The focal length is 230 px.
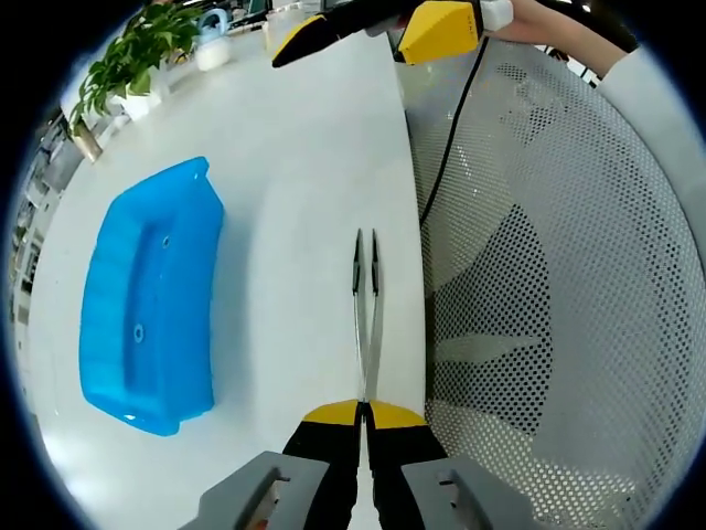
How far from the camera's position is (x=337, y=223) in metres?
0.160

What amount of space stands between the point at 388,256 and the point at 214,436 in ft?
0.579

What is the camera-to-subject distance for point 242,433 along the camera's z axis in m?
0.112

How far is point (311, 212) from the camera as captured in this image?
16.1 cm

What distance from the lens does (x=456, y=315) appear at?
0.572ft

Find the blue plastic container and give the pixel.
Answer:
(149, 299)

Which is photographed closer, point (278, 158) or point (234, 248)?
point (234, 248)

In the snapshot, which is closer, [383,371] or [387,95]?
[383,371]

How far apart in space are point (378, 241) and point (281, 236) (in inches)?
2.70

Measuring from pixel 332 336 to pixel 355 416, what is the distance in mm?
58

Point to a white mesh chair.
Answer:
(552,277)

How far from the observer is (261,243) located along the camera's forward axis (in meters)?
0.151

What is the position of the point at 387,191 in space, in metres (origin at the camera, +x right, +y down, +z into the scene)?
(0.016, -0.076, 0.173)

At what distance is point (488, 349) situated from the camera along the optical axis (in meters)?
0.149

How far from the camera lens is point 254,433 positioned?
11.3 cm

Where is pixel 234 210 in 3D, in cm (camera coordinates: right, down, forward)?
(-10.7, -6.2, 15.8)

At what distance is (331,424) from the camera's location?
0.258ft

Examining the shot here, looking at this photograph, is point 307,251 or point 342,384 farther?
point 307,251

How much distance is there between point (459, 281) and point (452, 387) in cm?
8.4
